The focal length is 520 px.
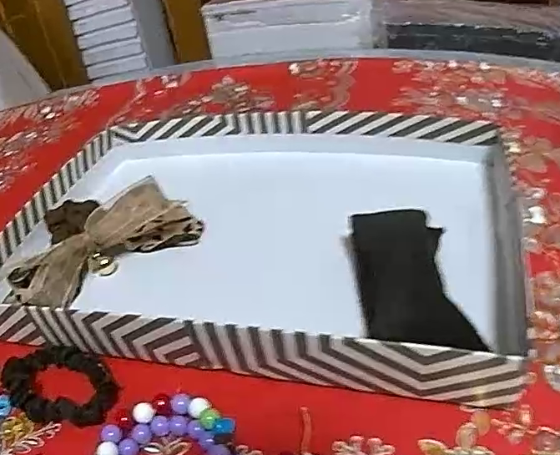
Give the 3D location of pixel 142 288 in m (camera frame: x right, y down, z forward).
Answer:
(-0.084, 0.035, 0.303)

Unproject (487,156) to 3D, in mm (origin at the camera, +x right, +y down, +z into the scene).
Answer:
(152, -60, 360)

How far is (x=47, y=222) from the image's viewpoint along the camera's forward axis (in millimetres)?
354

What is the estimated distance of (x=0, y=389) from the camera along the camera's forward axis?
254 millimetres

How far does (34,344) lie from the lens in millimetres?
275

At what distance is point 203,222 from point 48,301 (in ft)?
0.375

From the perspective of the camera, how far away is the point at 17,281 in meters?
0.283

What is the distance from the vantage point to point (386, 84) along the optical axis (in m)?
0.539

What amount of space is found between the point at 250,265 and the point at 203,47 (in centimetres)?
102.0

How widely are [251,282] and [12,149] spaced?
468 millimetres

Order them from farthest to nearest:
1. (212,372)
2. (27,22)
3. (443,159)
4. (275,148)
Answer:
(27,22) > (275,148) > (443,159) > (212,372)

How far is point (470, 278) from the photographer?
10.62 inches

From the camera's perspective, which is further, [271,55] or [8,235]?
[271,55]

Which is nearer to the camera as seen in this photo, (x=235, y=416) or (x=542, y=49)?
(x=235, y=416)

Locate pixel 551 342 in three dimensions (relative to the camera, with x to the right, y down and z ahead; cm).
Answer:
(13.6, 5.1, 22.7)

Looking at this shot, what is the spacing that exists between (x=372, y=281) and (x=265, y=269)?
7.3cm

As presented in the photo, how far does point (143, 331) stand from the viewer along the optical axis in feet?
0.763

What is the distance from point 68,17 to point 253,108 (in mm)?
963

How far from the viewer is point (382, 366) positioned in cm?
20.1

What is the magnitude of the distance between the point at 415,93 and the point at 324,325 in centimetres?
34.2

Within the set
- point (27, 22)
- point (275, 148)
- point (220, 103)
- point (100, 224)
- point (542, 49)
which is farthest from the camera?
point (27, 22)

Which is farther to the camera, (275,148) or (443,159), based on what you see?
(275,148)

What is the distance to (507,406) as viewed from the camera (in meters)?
0.198
